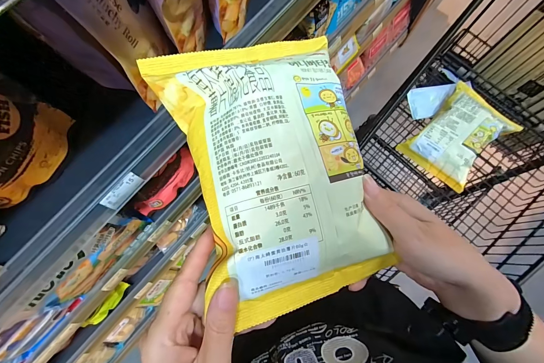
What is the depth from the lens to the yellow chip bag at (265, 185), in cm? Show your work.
Edge pixels: (221, 49), (295, 310)
Actual size across the view: about 21.6 cm
Size in the image = sqrt((295 - 221)^2 + (310 - 49)^2) = 271 px
Focal length: about 270 px
Depth = focal length * actual size / size in the image = 270 * 21.6 / 271 = 21.5 cm
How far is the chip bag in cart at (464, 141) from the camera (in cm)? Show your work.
Edge pixels: (488, 103), (426, 171)
Actual size across the view: about 22.6 cm
Size in the image = sqrt((488 - 426)^2 + (171 - 103)^2) = 92 px
Depth = focal length * actual size / size in the image = 270 * 22.6 / 92 = 66.3 cm
